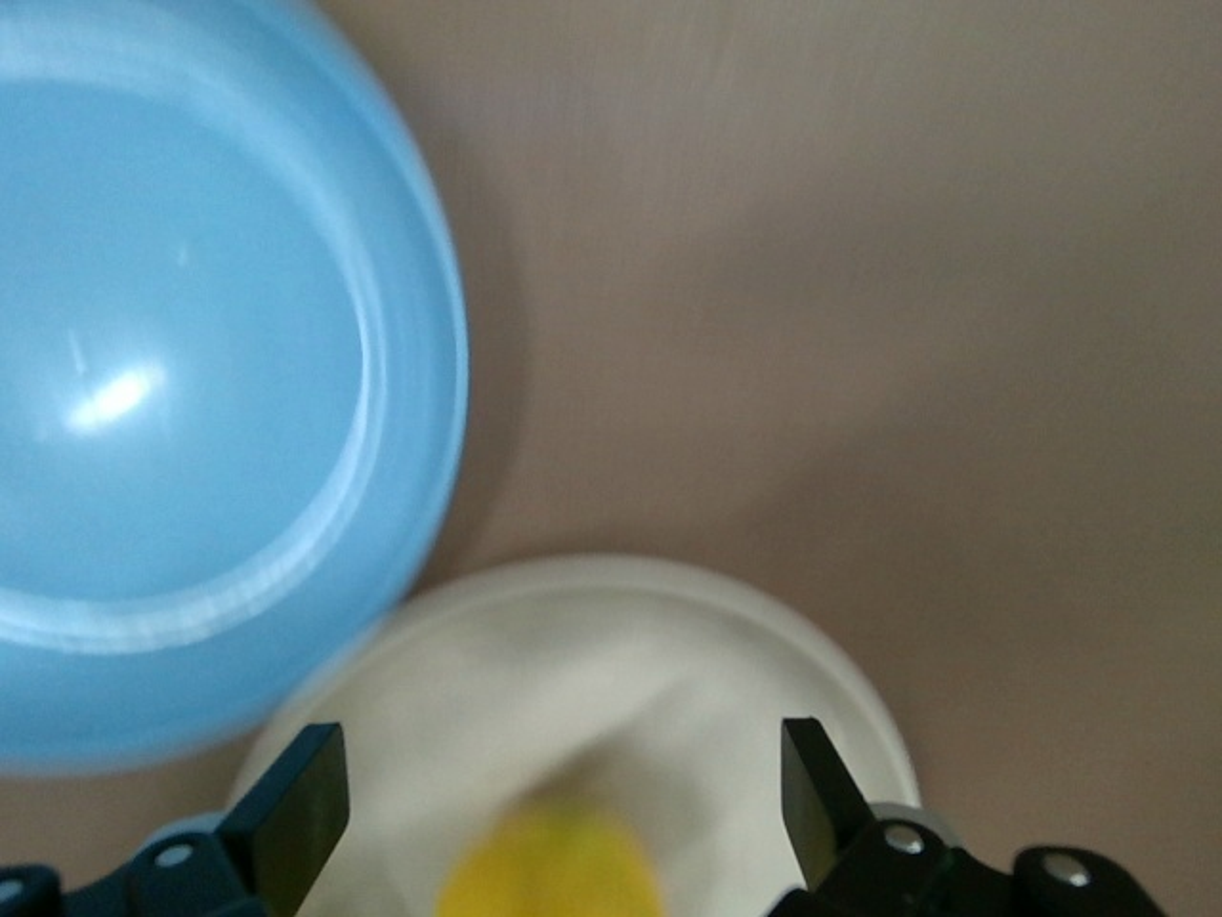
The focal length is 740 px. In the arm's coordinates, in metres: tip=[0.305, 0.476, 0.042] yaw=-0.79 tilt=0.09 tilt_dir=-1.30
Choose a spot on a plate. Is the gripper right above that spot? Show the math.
Plate: pixel (629, 640)
Where the gripper would land: (562, 646)
Offset right in the picture ≈ 0.019 m
Offset up in the picture ≈ 0.001 m
Picture right, in the arm's axes = (cos(yaw), sin(yaw)) = (cos(-0.79), sin(-0.79)) = (0.704, -0.710)
Picture up, in the arm's axes = (-sin(yaw), cos(yaw)) = (0.710, 0.704)
Move = offset right × picture right + offset up × picture up = 0.019 × (0.704, -0.710) + 0.001 × (0.710, 0.704) = (0.014, -0.013) m
Goal = tip + move = (0.305, 0.476) + (0.014, -0.013) = (0.319, 0.463) m
Length of the move = √(0.014² + (-0.013)²) = 0.019 m
Lined up (within 0.02 m)? 0.019 < 0.02, so yes
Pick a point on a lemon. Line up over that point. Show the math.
Lemon: pixel (556, 872)
Where the gripper would land: (562, 646)
Offset right in the picture ≈ -0.003 m
Offset up in the picture ≈ -0.059 m
Picture right, in the arm's axes = (cos(yaw), sin(yaw)) = (cos(-0.79), sin(-0.79)) = (0.704, -0.710)
Picture up, in the arm's axes = (-sin(yaw), cos(yaw)) = (0.710, 0.704)
Move = offset right × picture right + offset up × picture up = -0.003 × (0.704, -0.710) + (-0.059) × (0.710, 0.704) = (-0.044, -0.039) m
Goal = tip + move = (0.305, 0.476) + (-0.044, -0.039) = (0.261, 0.437) m
Length of the move = √((-0.044)² + (-0.039)²) = 0.059 m
Lined up to begin with (within 0.02 m)? 0.059 ≥ 0.02, so no
